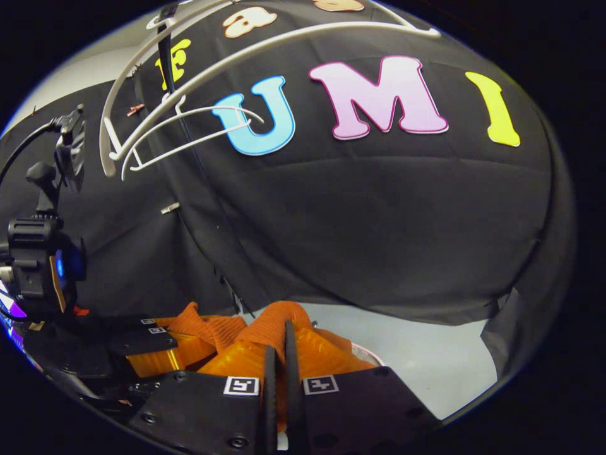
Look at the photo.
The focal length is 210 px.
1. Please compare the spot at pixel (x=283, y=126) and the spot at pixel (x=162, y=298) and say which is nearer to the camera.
the spot at pixel (x=283, y=126)
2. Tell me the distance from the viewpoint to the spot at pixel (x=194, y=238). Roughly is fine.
around 37 in
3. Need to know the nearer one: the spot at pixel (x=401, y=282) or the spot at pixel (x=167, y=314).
the spot at pixel (x=401, y=282)
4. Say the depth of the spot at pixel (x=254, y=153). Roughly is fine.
around 25 in
